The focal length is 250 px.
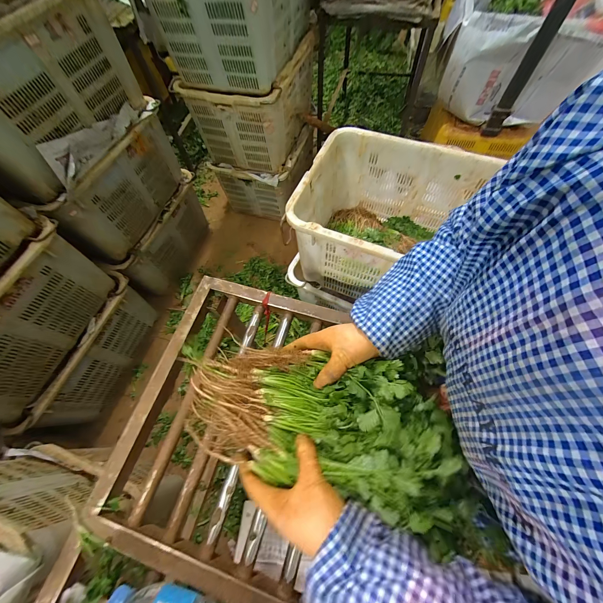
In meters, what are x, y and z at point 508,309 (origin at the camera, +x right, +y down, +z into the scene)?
(0.158, 0.006, 0.193)

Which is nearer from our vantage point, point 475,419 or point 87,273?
point 475,419

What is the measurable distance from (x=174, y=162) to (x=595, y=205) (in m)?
1.529

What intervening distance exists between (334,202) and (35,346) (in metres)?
1.211

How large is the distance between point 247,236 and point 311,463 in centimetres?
148.6

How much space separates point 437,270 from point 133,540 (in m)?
0.566

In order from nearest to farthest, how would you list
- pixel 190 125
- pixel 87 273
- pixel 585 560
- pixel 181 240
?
1. pixel 585 560
2. pixel 87 273
3. pixel 181 240
4. pixel 190 125

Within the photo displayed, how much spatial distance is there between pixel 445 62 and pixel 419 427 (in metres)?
1.711

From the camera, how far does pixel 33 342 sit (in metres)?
0.844

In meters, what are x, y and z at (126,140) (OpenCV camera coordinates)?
(-0.662, -0.611, 0.959)

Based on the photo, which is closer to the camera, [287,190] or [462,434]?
[462,434]

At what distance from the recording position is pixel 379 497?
0.941 feet

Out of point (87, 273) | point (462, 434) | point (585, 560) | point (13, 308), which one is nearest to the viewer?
point (585, 560)

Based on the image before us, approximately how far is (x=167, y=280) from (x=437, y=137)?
1.624m

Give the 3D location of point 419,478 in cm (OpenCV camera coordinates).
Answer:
(13.2, 19.8, 28.2)

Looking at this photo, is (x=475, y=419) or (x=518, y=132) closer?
(x=475, y=419)

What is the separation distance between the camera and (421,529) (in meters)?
0.261

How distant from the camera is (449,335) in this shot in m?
0.286

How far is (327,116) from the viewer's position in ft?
6.887

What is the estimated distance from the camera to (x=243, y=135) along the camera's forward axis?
117.7 cm

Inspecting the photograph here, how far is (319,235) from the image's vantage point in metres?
0.672

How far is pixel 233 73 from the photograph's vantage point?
3.067ft

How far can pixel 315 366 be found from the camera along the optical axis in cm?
38.5
